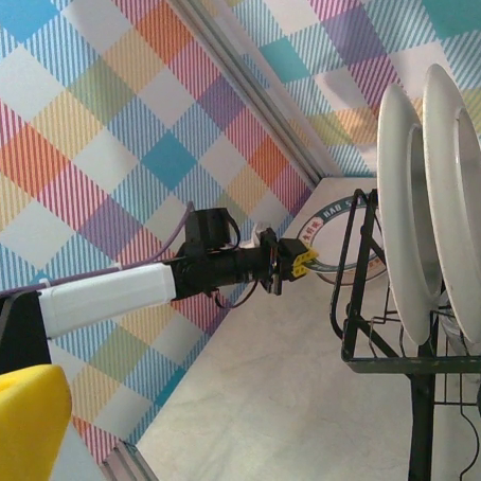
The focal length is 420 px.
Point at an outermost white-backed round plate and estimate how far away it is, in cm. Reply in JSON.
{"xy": [412, 261], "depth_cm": 26.7}
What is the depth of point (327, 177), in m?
1.01
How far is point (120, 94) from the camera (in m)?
0.76
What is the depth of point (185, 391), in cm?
80.2
